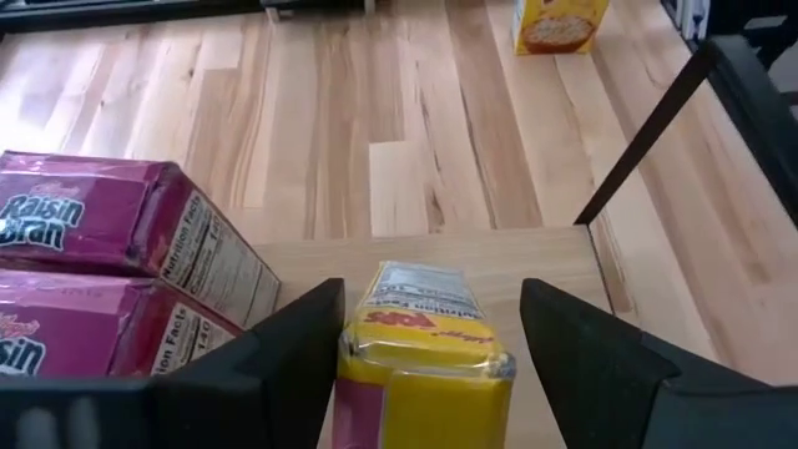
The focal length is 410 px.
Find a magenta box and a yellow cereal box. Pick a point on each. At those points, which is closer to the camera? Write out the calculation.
Magenta box: pixel (104, 216), depth ~ 12.9 cm
Yellow cereal box: pixel (555, 24), depth ~ 36.3 cm
Compare the depths: 12.9 < 36.3
Answer: magenta box
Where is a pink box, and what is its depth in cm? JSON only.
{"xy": [90, 326], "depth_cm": 11.2}
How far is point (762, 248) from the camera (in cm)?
28.7
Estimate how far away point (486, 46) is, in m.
0.402
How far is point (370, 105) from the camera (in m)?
0.374
